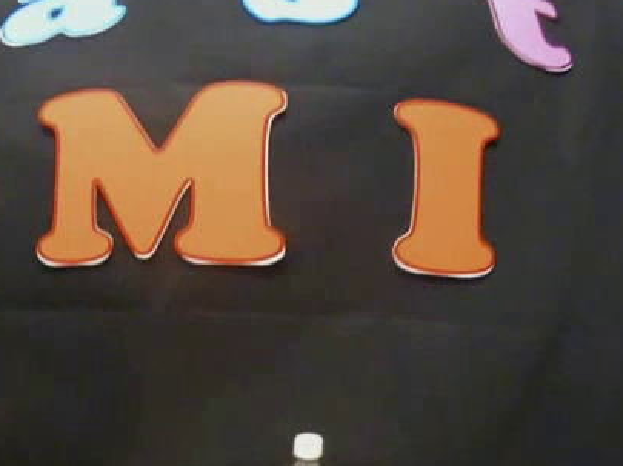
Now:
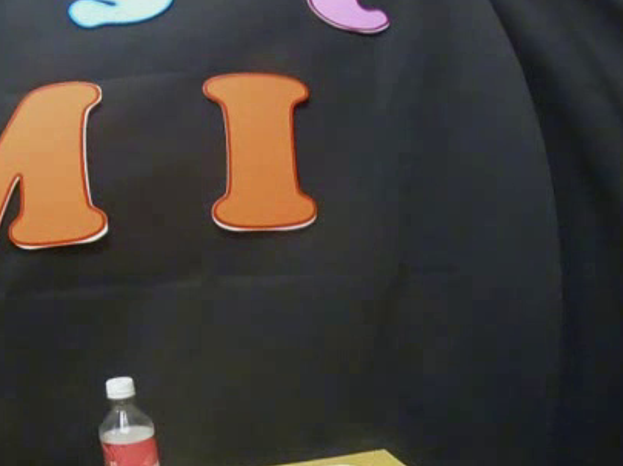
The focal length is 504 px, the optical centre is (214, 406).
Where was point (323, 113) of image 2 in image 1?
[509, 155]
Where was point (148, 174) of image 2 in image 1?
[329, 198]
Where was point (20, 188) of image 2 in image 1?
[191, 195]
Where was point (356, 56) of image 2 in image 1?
[541, 96]
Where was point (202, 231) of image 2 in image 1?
[379, 267]
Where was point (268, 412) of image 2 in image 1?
[414, 457]
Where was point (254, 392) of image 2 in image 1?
[405, 437]
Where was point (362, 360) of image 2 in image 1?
[510, 416]
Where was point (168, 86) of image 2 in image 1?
[355, 103]
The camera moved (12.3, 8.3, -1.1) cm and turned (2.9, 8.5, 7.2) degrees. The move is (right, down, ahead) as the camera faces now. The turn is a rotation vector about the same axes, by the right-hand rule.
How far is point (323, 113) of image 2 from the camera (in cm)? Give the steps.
Match in image 1: (509, 155)
Lens distortion: too large to triangulate
Depth: about 64.1 cm
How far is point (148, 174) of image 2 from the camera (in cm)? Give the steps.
Match in image 1: (329, 198)
Lens distortion: too large to triangulate
Depth: about 65.3 cm
